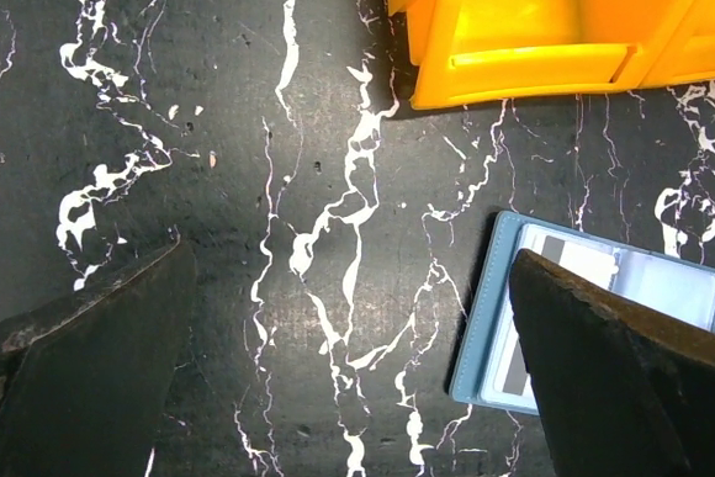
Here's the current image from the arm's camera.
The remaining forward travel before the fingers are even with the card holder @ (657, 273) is 74 millimetres.
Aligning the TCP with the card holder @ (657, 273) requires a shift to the right.
